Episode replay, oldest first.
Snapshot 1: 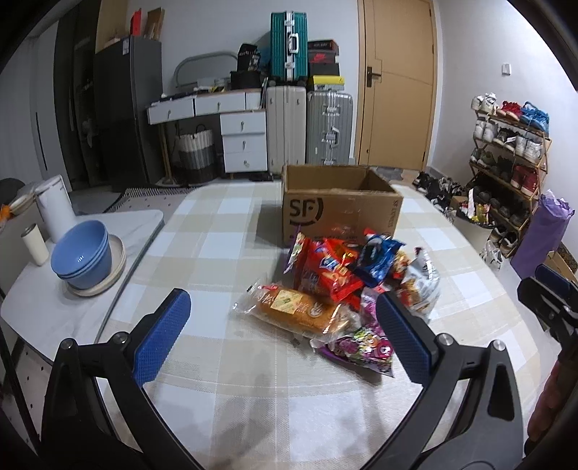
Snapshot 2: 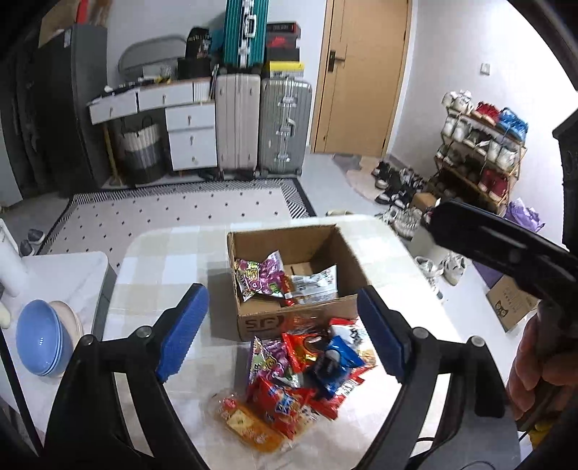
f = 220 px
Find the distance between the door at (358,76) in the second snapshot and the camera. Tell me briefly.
It's roughly 71.8 inches from the lens.
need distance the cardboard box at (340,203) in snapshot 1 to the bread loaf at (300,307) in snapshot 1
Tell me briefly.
Approximately 7.7 inches.
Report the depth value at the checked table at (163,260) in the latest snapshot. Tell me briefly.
Maybe 17.3 inches.
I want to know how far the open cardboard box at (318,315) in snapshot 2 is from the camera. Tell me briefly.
The open cardboard box at (318,315) in snapshot 2 sits about 12.4 inches away.
